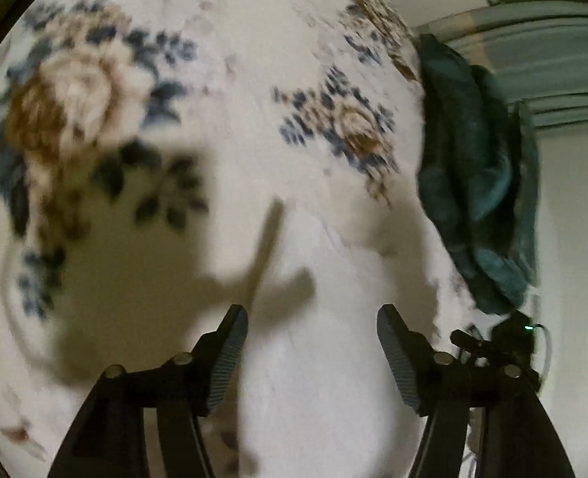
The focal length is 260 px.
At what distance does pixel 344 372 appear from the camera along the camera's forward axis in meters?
0.222

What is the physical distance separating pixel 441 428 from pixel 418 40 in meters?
1.078

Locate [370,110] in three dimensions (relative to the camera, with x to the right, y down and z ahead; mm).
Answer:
(110, -189, 329)

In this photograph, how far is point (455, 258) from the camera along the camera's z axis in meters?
0.560

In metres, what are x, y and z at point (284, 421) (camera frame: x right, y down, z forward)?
(-0.011, 0.145, 0.164)

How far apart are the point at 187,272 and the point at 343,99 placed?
27.1 centimetres

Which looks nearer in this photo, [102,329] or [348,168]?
[102,329]

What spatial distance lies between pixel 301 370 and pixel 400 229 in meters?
0.257

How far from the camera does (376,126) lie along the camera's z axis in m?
0.336

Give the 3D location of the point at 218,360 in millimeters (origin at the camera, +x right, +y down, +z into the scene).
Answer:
(-27, 42, 79)

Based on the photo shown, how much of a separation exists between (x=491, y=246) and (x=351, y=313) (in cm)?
40.4

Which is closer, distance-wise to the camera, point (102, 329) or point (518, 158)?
point (102, 329)

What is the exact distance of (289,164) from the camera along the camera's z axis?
8.06 inches

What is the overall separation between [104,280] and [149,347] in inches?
1.71

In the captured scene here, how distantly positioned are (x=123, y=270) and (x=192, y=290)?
1.67 inches

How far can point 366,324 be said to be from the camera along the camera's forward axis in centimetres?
25.7

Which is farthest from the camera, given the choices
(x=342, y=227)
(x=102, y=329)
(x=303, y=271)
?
(x=342, y=227)

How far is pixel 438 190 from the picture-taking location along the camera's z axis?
424 mm

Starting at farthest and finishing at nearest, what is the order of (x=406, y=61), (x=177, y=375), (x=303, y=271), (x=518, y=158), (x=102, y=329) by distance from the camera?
(x=406, y=61) → (x=518, y=158) → (x=303, y=271) → (x=102, y=329) → (x=177, y=375)

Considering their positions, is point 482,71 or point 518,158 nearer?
point 518,158

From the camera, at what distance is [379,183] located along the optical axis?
31.9 centimetres

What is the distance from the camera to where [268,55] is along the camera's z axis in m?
0.197

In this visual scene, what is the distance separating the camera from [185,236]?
137 mm
